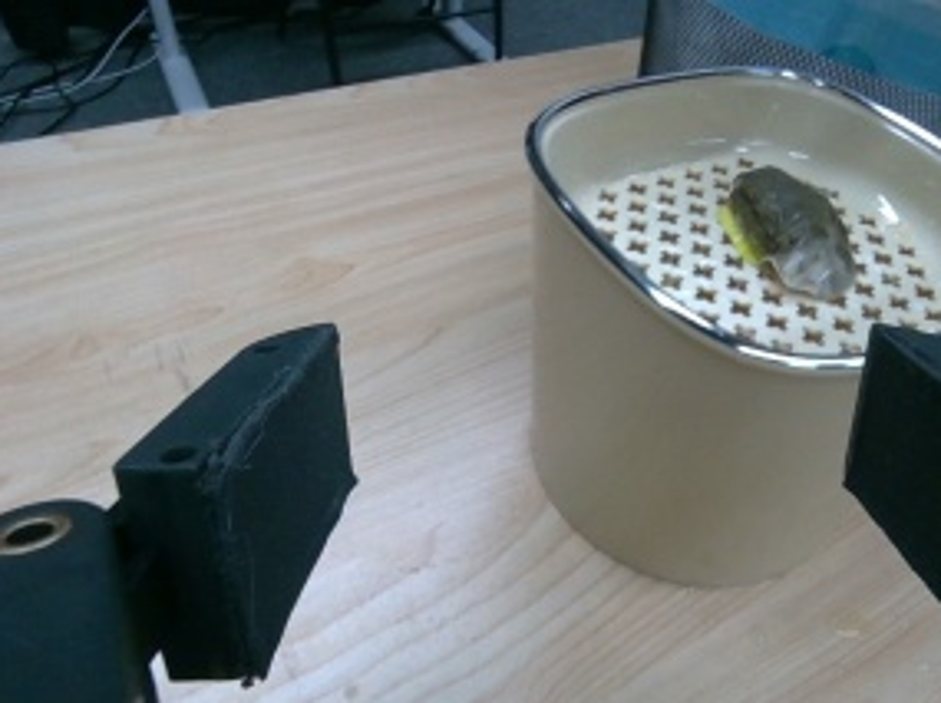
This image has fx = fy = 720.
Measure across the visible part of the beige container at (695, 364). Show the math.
Actual size ≈ 18.5 cm
Edge pixels: (543, 482), (880, 110)
Size in pixels = √((880 − 543)² + (482 − 110)²) = 502 px
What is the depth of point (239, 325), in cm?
33.0
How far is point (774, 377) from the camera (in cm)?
17.0
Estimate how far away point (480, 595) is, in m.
0.25
